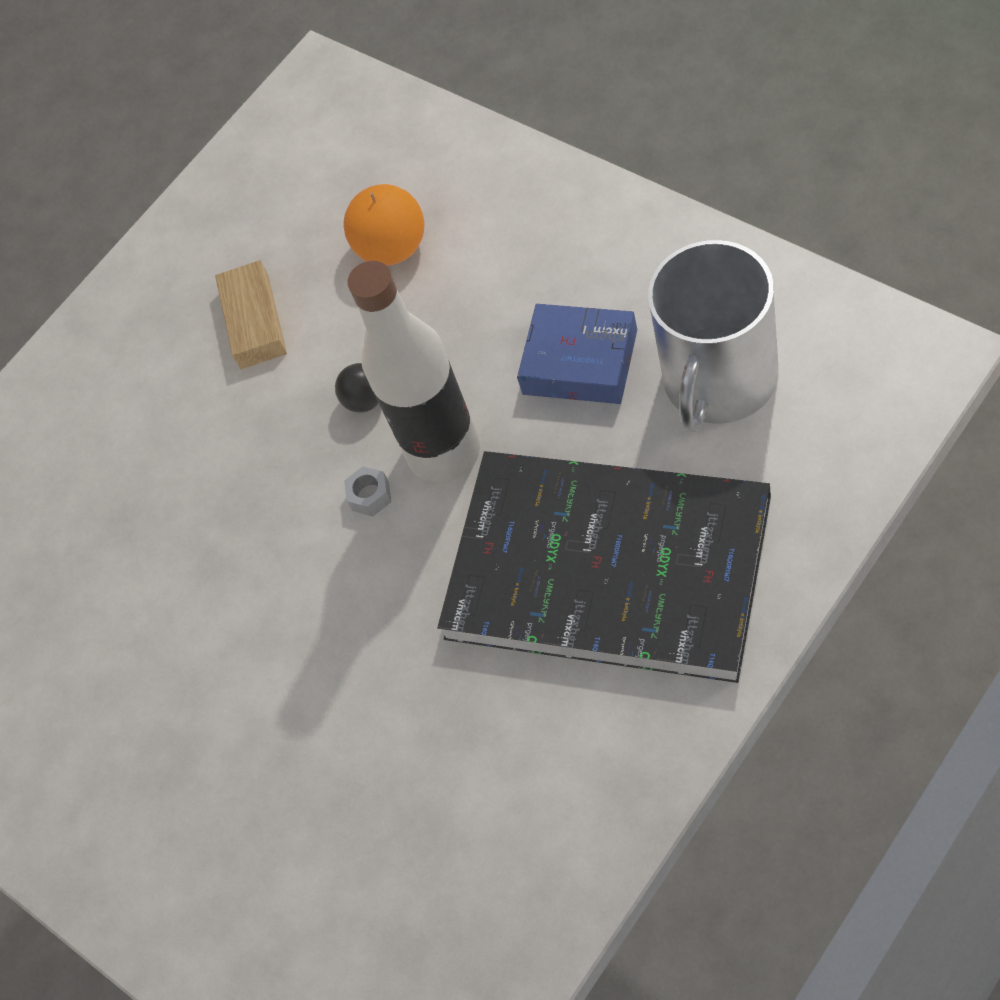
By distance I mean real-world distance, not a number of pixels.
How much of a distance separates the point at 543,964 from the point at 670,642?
238mm

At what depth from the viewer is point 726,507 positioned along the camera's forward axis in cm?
118.7

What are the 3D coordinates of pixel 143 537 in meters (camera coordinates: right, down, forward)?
(-0.286, 0.030, 1.296)

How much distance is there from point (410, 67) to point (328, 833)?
1760mm

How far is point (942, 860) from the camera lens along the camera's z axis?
2.131 feet

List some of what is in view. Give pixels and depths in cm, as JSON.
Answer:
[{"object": "box", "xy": [577, 353], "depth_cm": 126.9}, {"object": "nut", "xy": [363, 481], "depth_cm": 127.2}]

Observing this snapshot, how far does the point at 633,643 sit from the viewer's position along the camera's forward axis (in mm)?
1150

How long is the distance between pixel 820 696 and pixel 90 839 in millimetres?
1081

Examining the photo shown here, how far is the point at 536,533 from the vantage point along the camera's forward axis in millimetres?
1206

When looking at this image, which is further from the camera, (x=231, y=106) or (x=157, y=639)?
(x=231, y=106)

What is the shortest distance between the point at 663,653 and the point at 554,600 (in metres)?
0.09

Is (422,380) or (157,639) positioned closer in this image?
(422,380)

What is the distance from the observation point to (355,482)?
1.27 m

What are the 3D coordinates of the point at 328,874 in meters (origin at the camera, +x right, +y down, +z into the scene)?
(-0.120, 0.263, 1.135)

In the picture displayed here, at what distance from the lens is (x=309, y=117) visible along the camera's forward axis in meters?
1.48

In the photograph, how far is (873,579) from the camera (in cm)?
206.7

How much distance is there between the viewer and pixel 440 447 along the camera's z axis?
122.3 centimetres

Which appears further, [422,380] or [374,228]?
[374,228]
